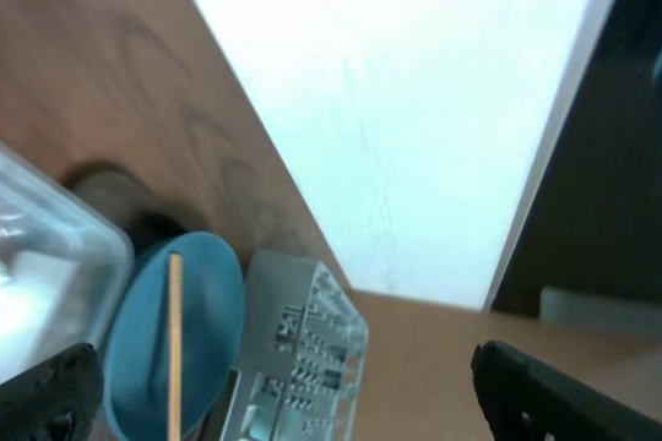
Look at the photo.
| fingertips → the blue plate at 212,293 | 14.8 inches |
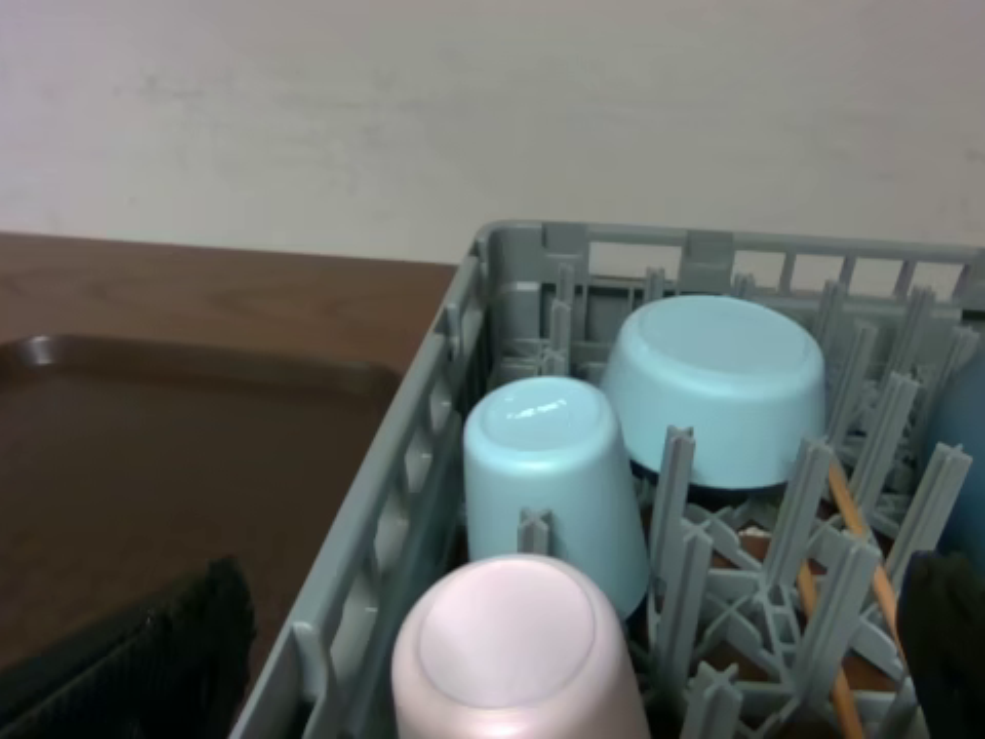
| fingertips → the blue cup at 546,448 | 5.1 inches |
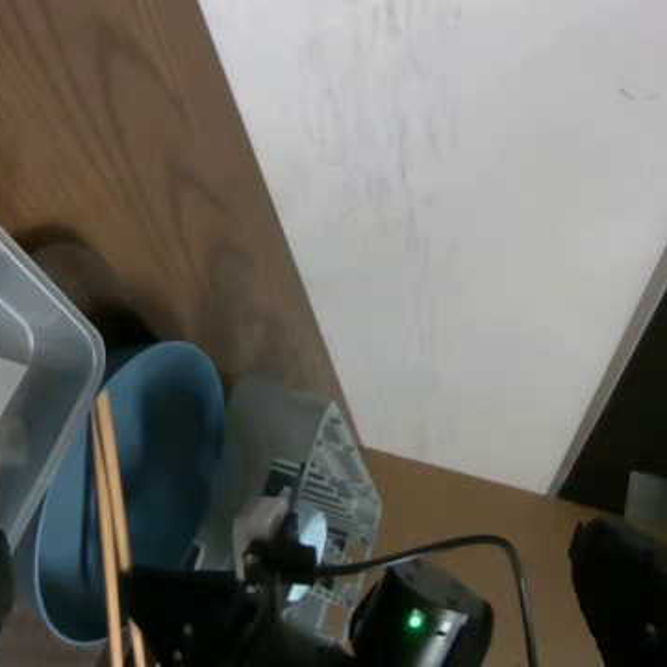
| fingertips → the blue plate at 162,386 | 14.5 inches |
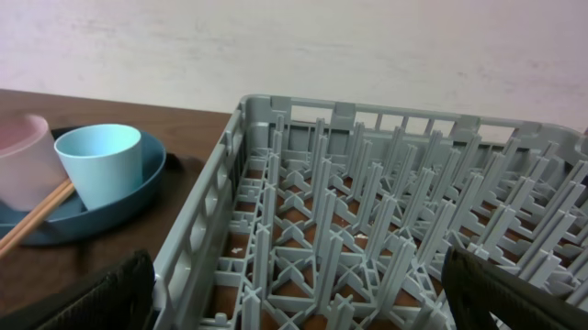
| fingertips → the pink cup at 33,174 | 13.1 inches |
